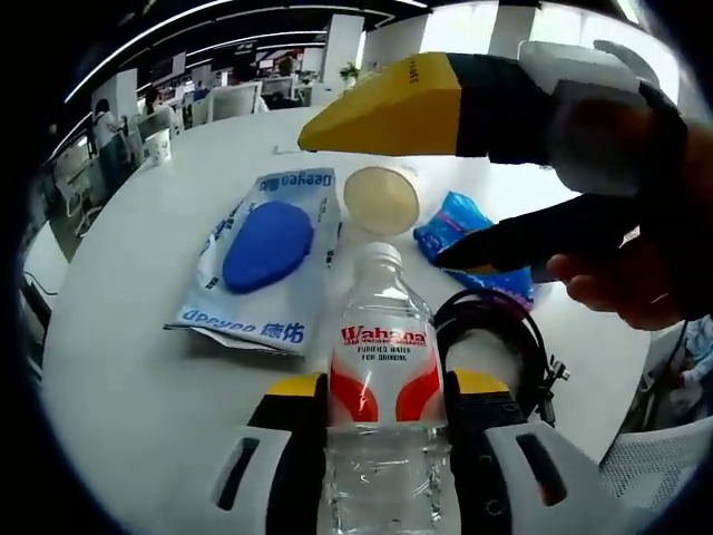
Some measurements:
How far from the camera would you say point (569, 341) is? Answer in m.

approx. 0.170 meters

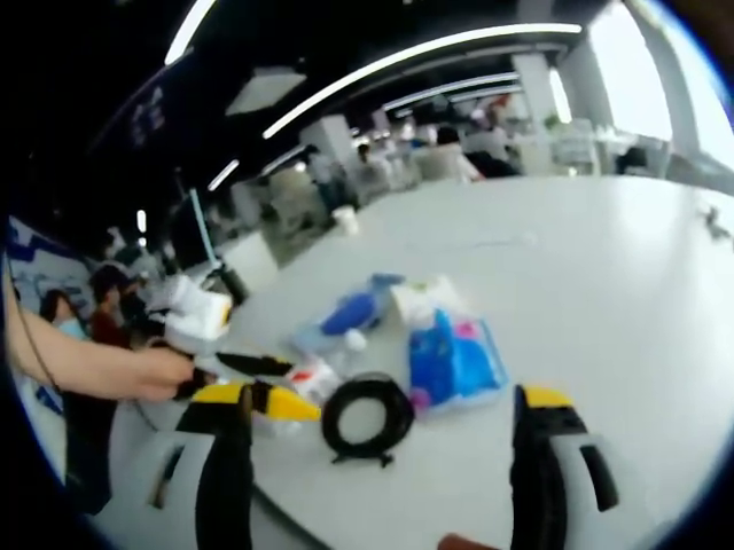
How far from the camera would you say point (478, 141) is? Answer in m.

approx. 2.403 meters

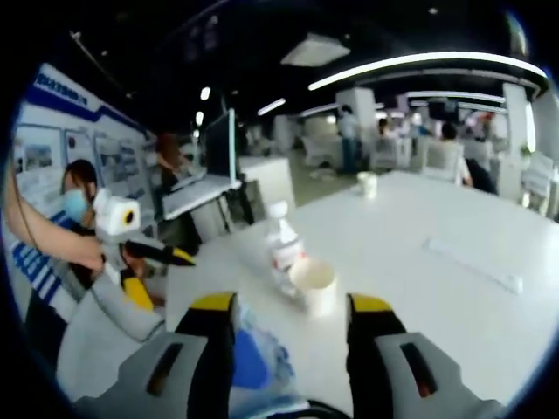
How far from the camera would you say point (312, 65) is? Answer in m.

approx. 2.654 meters

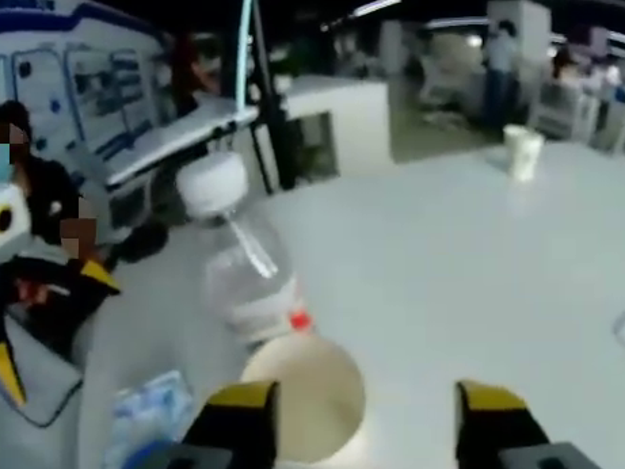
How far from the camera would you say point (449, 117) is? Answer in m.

approx. 2.991 meters

